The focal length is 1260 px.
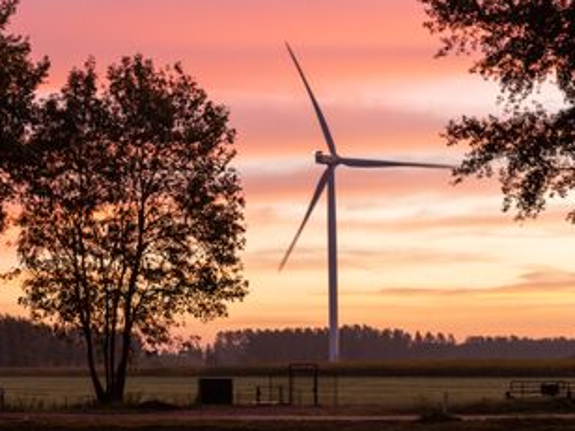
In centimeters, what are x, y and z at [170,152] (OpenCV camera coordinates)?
(-514, -280, 5534)

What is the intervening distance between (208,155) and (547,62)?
2087cm

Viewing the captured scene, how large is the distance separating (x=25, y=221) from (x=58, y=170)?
2.69m

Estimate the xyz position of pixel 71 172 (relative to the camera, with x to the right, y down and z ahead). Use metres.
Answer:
(-9.51, -1.91, 55.08)

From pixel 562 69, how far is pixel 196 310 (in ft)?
73.8

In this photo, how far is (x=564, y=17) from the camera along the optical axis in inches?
1452

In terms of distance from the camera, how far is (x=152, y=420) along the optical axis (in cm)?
4222

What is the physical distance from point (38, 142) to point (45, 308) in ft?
23.8

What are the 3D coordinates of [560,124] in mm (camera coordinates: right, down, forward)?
(7904, -2647, 37773)

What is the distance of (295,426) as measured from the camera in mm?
39843

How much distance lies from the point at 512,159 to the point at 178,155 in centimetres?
2011

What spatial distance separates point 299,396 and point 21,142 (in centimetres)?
2089

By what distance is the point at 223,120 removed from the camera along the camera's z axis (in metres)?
56.2

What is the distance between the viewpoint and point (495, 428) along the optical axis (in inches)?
1478

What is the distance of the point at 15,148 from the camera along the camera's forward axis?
5156cm

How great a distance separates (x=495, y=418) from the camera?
4117cm

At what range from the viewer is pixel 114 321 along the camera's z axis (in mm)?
54895

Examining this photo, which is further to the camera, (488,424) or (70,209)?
(70,209)

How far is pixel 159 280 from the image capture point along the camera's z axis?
5459 centimetres

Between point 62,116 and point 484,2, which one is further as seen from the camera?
point 62,116

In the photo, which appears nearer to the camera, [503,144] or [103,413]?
[503,144]
